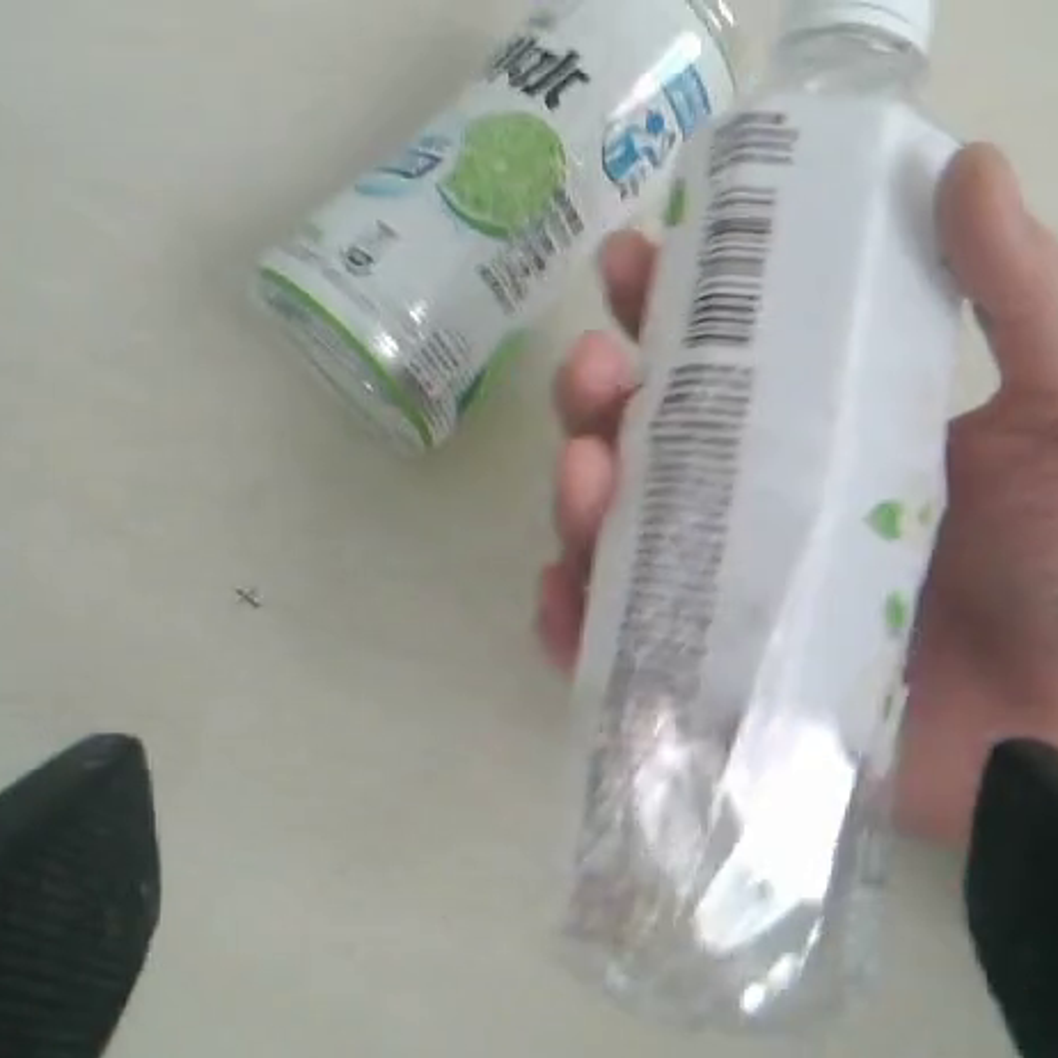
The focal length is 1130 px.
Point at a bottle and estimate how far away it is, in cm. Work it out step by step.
Pixel: (772, 525)
Opposite edges: (618, 482), (935, 531)
Size in pixels = √((935 − 618)² + (531 − 482)²) = 321 px
Real size ≈ 5.4 cm
Distance from the camera = focal length × real size / size in pixels = 1130 × 5.4 / 321 = 19.0 cm
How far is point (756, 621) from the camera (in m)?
0.174
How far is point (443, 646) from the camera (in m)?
0.335
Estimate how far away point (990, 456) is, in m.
0.210
